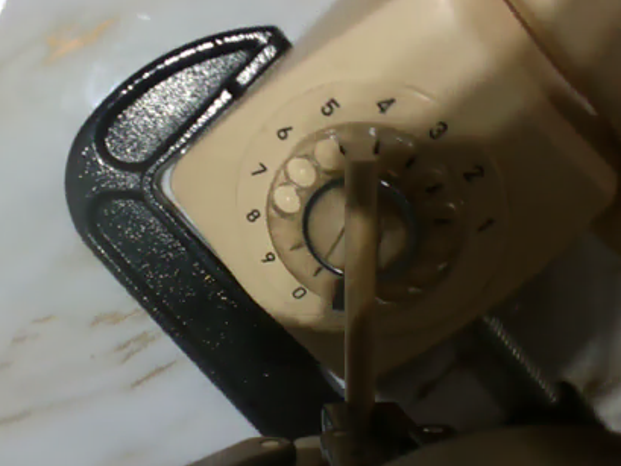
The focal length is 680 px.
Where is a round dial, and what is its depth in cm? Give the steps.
Pixel: (372, 125)
Edges: (239, 205), (504, 205)
Apparent size = 504 − 239 = 265 px
Real size ≈ 10.6 cm
Distance from the camera = focal length × real size / apparent size = 680 × 10.6 / 265 = 27.2 cm
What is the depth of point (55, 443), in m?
0.37
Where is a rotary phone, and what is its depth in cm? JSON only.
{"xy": [520, 99], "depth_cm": 24.4}
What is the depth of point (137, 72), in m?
0.33
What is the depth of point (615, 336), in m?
0.37
